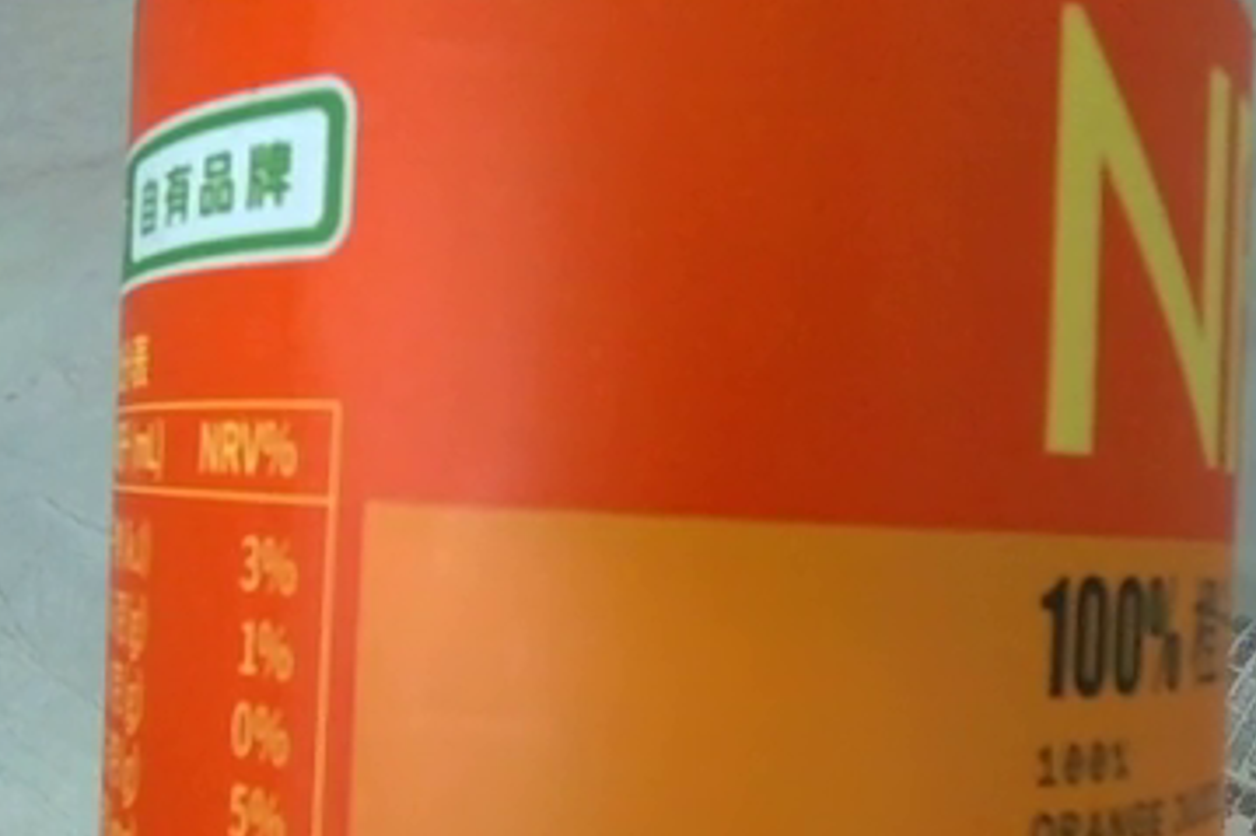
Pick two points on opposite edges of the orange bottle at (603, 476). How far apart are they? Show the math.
Real size ~ 5.0 cm
Opposite edges: (118, 463), (1230, 495)
Size in the image = sqrt((1230 - 118)**2 + (495 - 463)**2) = 1112 px
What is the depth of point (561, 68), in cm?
5.0
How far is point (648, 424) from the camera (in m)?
0.049
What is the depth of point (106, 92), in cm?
43.8
